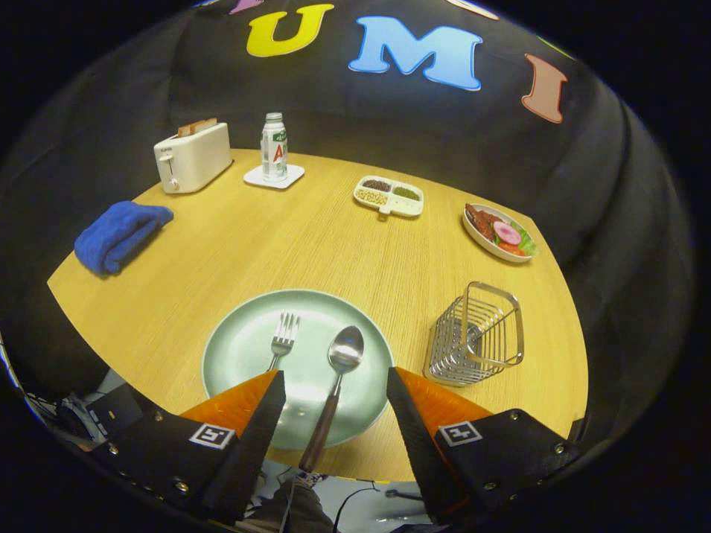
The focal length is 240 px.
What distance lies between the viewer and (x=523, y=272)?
1.377 ft

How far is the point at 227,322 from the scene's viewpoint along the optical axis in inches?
9.45

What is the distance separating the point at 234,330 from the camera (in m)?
0.248

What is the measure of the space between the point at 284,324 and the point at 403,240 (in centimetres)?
27.4

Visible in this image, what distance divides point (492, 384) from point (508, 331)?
10.6cm

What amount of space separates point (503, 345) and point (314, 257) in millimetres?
329

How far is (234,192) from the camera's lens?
0.514m

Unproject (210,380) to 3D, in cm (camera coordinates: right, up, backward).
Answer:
(-14.6, -13.2, -18.9)

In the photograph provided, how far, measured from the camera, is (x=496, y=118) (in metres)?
0.450

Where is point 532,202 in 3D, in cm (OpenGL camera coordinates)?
(55.7, 23.4, -59.2)

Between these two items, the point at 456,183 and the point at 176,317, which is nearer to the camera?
the point at 176,317

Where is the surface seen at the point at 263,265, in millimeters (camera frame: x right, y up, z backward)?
(-139, 3, -351)

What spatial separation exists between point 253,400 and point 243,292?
0.235 metres

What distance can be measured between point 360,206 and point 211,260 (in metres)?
0.325

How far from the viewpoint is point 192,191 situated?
19.21 inches

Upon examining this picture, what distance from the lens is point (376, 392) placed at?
0.734 ft

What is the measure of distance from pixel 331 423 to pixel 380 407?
0.052 m

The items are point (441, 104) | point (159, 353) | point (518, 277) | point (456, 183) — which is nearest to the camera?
point (159, 353)

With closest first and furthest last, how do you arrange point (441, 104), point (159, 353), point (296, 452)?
point (296, 452) < point (159, 353) < point (441, 104)

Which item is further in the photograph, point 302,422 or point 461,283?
point 461,283

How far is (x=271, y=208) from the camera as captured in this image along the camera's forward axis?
1.547 feet

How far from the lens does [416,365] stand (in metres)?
0.262

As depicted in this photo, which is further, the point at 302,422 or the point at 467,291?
the point at 467,291
